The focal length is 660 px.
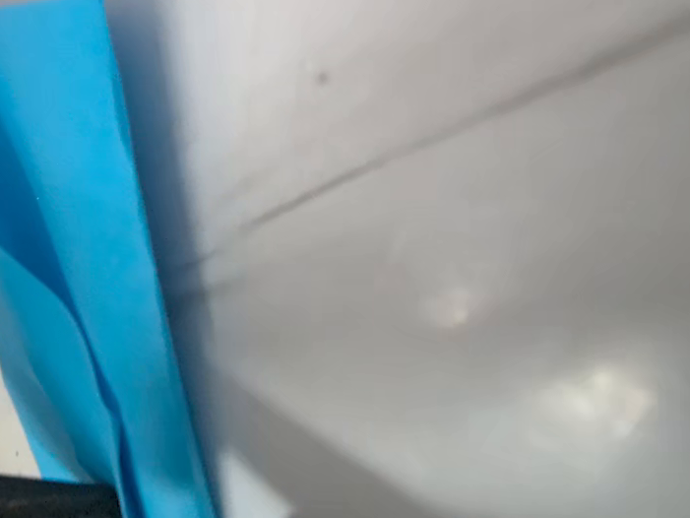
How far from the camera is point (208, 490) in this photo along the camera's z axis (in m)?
0.111

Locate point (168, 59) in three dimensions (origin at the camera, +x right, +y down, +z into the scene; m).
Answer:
(-0.022, -0.024, 0.080)

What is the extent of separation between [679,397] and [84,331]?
0.089 metres

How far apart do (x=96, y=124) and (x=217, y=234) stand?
0.92 inches

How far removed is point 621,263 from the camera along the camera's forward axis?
57 millimetres

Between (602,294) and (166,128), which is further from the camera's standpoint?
(166,128)

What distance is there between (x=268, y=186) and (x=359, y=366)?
0.85 inches

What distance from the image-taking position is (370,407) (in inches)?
3.15

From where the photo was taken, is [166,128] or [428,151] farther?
[166,128]

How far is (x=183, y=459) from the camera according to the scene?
0.107m

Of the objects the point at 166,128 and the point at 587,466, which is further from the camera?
the point at 166,128

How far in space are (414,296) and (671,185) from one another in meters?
0.025

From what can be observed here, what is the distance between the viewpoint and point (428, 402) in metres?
0.074

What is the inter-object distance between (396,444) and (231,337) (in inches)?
1.05

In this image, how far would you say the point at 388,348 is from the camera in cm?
7.5

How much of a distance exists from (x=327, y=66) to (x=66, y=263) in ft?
0.221

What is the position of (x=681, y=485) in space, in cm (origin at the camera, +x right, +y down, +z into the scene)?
(2.4, 1.6, 6.1)

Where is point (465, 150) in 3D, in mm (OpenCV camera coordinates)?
(9, -9, 61)

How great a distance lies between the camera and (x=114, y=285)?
10.2 cm

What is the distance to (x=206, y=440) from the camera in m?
0.108

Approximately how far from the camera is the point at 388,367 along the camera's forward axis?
7.6cm
